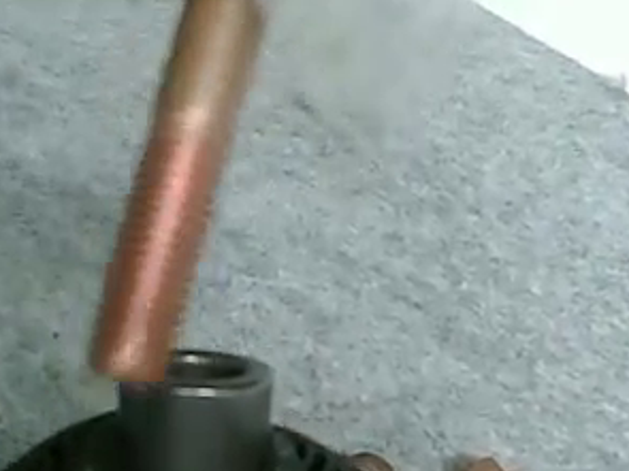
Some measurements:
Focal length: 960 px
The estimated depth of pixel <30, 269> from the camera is 0.282 meters.
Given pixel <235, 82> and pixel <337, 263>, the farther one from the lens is pixel <337, 263>.
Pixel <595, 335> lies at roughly 0.336 meters from the camera.
